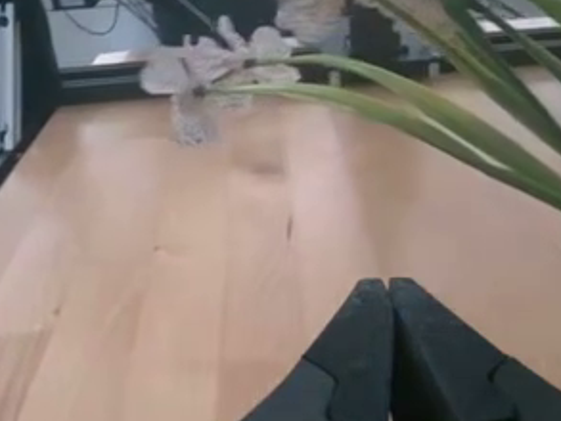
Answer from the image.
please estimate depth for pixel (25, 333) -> 35.9 cm
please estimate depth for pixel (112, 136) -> 59.2 cm
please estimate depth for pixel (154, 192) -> 49.0 cm
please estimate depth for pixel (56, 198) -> 49.6 cm
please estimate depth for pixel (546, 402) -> 6.2 cm
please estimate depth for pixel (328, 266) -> 38.4 cm
